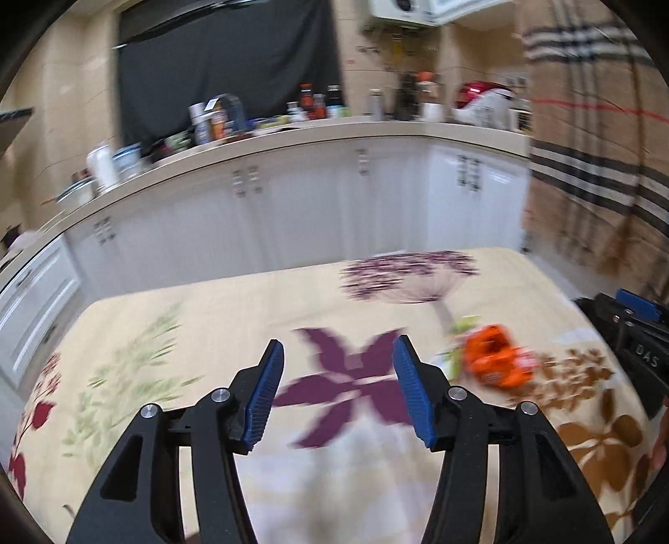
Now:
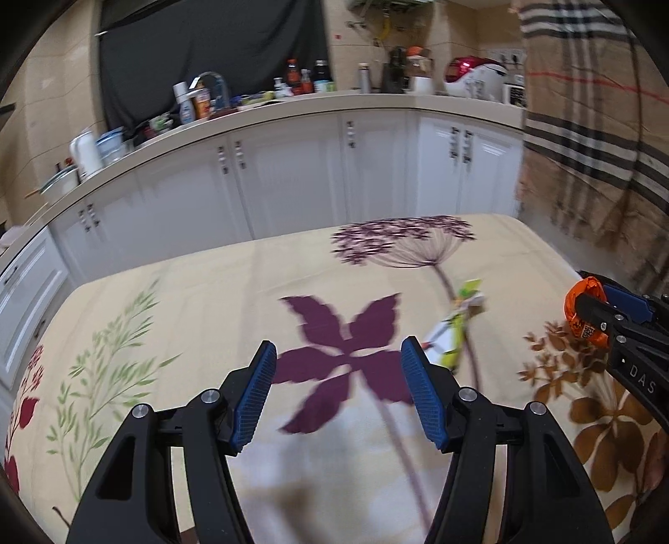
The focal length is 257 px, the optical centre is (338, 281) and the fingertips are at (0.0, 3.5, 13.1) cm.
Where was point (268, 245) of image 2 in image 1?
[283, 277]
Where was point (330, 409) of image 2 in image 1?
[338, 428]
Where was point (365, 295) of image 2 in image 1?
[372, 329]
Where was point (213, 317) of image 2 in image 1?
[232, 343]
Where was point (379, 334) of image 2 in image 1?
[384, 364]
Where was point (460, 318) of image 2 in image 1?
[459, 351]
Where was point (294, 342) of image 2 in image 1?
[307, 370]
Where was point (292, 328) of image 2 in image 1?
[304, 357]
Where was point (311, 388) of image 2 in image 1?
[320, 410]
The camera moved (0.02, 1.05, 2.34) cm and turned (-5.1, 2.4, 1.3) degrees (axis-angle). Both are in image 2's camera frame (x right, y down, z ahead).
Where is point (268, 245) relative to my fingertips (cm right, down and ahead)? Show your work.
Same point in image 1: (283, 277)
Lens distortion: too large to triangulate
Depth ≈ 29.0 cm
Right of the camera ≈ -8.1 cm
Down from the camera ≈ -4.2 cm
Offset = (right, down, depth) - fingertips = (-8.1, -4.2, 29.0) - (0.0, 3.5, 13.1) = (-8.1, -7.7, 15.9) cm
Between the fingers? no
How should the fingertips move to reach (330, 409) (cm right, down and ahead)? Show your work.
Same point in image 1: (338, 428)
Lens distortion: too large to triangulate
Depth ≈ 14.0 cm
Right of the camera ≈ -0.5 cm
Down from the camera ≈ 7.6 cm
Offset = (right, down, depth) - fingertips = (-0.5, 7.6, 14.0) - (0.0, 3.5, 13.1) = (-0.5, 4.1, 0.9) cm
Between the fingers? no
